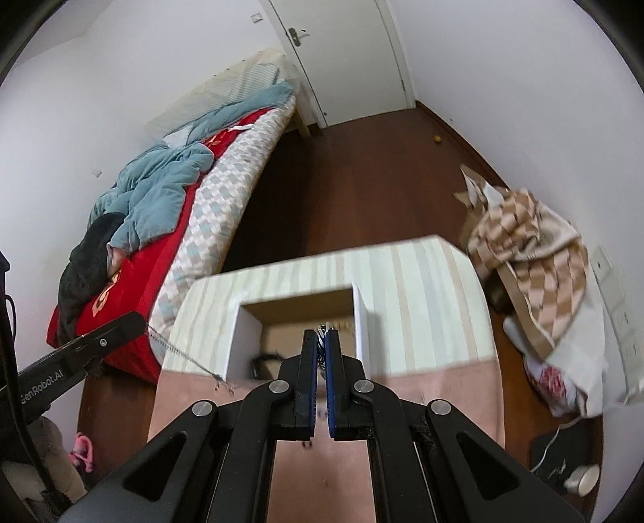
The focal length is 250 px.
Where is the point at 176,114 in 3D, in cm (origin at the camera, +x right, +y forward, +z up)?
(-136.5, 170.9, 151.8)

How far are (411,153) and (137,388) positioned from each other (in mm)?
2060

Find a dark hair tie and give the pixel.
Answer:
[261,359]

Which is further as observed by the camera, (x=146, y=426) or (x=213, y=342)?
(x=146, y=426)

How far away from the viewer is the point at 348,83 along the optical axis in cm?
164.6

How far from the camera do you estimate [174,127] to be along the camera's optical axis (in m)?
1.805

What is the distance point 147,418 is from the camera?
0.815 meters

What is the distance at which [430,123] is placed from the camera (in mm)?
1511

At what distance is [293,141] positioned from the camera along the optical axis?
2032 mm

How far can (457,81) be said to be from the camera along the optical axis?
868 mm

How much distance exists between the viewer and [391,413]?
0.064m

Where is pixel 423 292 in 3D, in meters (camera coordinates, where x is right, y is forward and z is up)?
(0.148, 0.334, -0.027)

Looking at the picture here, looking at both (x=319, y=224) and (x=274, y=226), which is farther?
(x=274, y=226)

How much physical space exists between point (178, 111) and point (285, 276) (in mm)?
2348

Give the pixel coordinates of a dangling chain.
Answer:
[181, 354]

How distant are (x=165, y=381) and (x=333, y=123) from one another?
2.292m

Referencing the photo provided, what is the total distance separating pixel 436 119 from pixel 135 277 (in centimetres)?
202.6

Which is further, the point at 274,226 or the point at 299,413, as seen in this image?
the point at 274,226

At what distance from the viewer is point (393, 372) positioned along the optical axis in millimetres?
288

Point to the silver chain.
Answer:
[321, 334]
